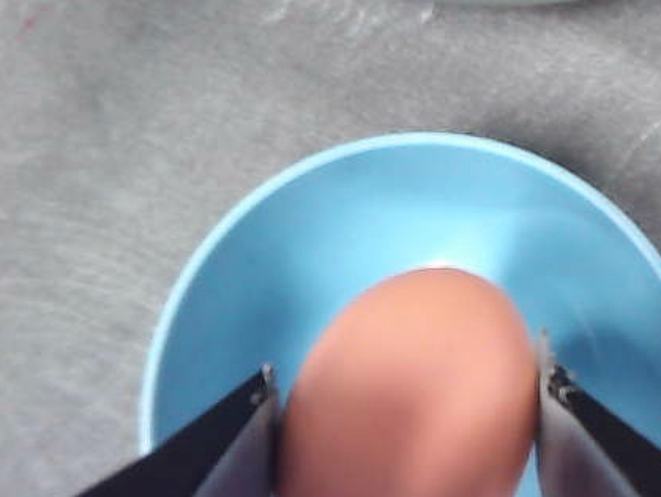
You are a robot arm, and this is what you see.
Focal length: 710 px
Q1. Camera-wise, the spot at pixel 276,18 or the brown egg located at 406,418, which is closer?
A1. the brown egg located at 406,418

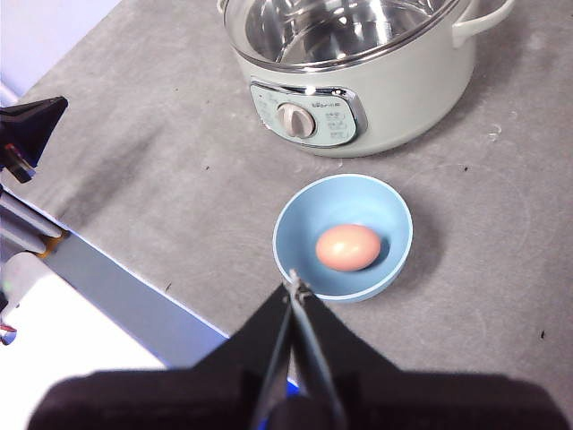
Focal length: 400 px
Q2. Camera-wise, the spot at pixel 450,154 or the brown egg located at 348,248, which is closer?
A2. the brown egg located at 348,248

